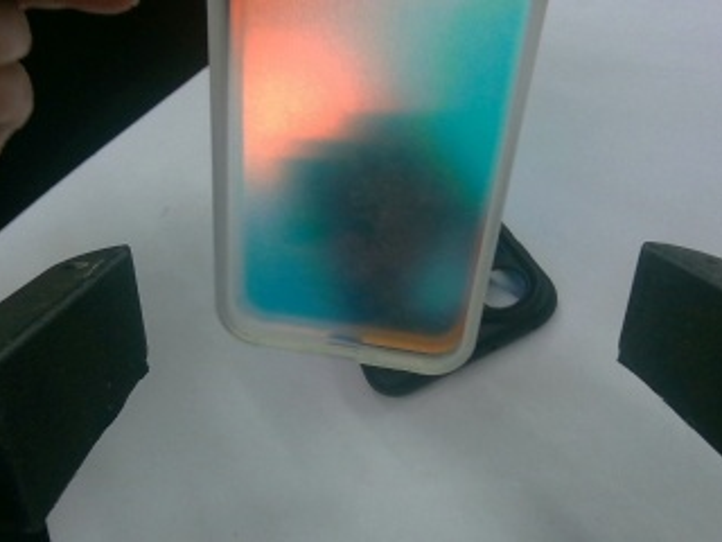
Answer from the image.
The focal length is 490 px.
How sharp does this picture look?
It's rather soft and grainy, without much crisp detail.
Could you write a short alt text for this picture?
A colourful translucent phone case is held over a dark object on a white surface, between two black gripper jaws.
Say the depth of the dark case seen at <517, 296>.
7.2 in
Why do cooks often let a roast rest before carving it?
Resting helps the meat hold on to its juices when it's cut.
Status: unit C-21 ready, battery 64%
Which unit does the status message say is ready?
C-21
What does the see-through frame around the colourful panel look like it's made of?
Translucent plastic or rubber
